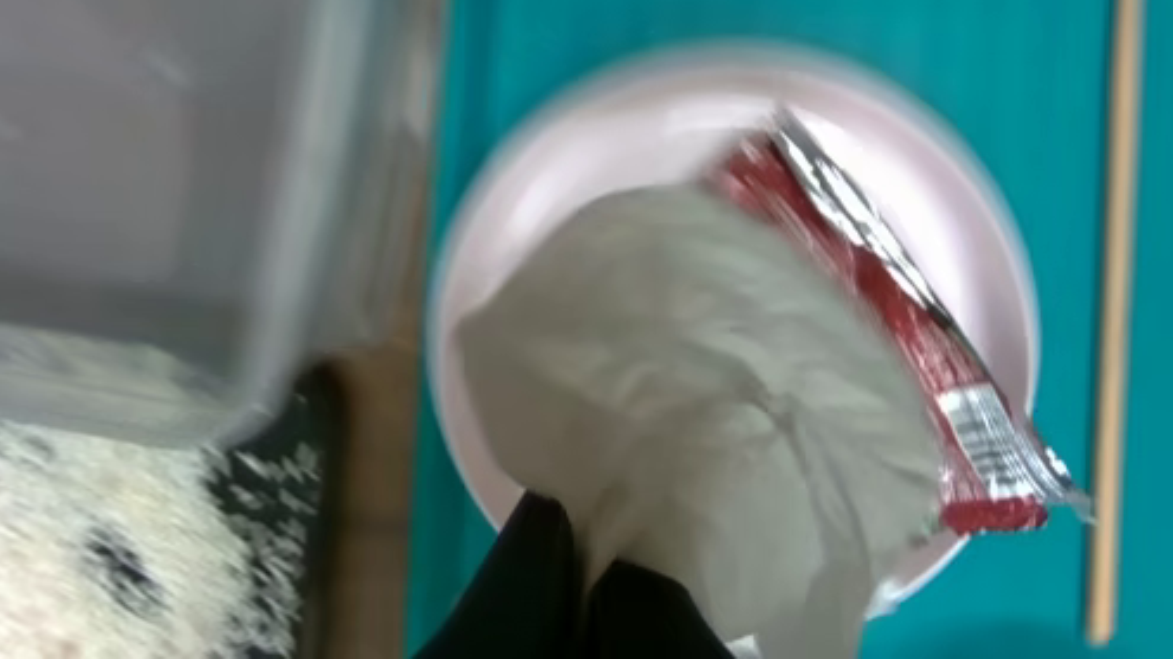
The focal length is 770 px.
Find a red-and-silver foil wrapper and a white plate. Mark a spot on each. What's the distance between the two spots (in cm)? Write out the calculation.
Red-and-silver foil wrapper: pixel (780, 176), depth ≈ 24.2 cm
White plate: pixel (643, 124), depth ≈ 24.3 cm
Difference in the image plane ≈ 4.6 cm
Depth difference = 24.3 − 24.2 = 0.1 cm
Total distance = √(difference in the image plane² + depth difference²) = √(4.6² + 0.1²) = 4.6 cm
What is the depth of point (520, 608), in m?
0.061
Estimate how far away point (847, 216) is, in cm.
23.9
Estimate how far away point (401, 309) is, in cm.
26.9
